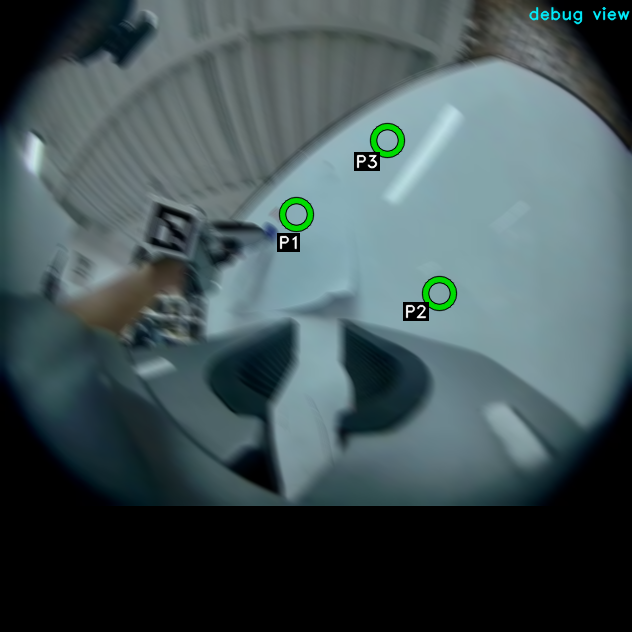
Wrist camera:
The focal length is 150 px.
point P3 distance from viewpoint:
16.7 centimeters
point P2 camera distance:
9.4 centimeters
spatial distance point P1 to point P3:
17.7 centimeters
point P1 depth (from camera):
24.2 centimeters
